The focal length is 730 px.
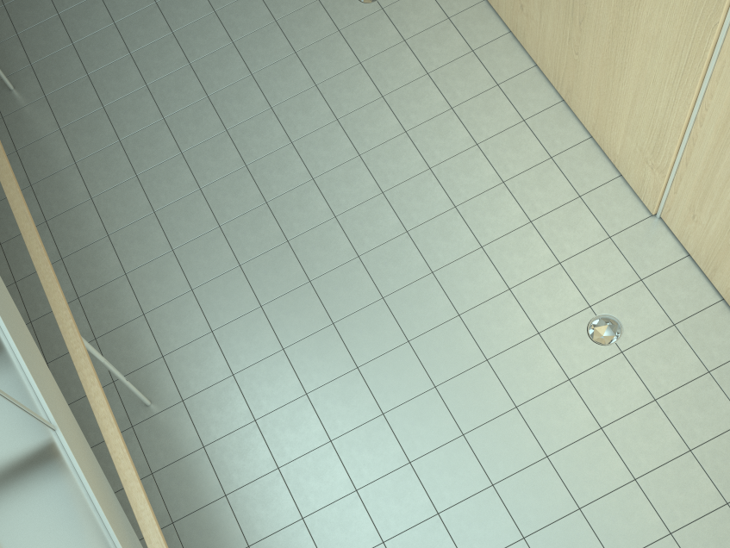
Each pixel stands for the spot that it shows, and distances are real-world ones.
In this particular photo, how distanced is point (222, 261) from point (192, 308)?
0.35 metres

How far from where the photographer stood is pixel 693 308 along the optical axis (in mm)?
4044

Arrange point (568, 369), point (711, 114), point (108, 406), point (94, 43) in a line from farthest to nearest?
point (94, 43)
point (568, 369)
point (711, 114)
point (108, 406)

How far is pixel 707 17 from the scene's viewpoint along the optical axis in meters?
3.44

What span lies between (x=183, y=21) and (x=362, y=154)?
1764 millimetres

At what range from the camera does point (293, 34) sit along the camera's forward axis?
557cm

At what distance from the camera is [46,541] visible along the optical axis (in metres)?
2.26

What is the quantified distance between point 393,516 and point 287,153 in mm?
2467

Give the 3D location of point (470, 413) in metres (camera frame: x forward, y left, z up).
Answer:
(3.90, -0.57, -0.72)

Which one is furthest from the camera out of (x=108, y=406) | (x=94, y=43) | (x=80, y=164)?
(x=94, y=43)

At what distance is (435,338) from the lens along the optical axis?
4.18 metres

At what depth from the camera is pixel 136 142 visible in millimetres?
5277

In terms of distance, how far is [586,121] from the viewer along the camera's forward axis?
15.5ft

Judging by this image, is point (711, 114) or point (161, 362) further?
point (161, 362)

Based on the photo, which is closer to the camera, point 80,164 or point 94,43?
point 80,164

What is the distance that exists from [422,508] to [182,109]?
3164 millimetres

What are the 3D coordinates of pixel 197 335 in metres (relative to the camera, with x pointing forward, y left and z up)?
(4.42, 0.98, -0.36)

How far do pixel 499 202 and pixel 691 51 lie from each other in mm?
1306

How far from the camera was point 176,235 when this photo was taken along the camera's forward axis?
15.8 ft

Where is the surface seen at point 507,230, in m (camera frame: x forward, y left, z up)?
(4.49, -0.83, 0.24)

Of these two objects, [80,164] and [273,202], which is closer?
[273,202]

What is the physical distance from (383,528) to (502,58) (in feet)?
10.2

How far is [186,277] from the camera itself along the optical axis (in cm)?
465
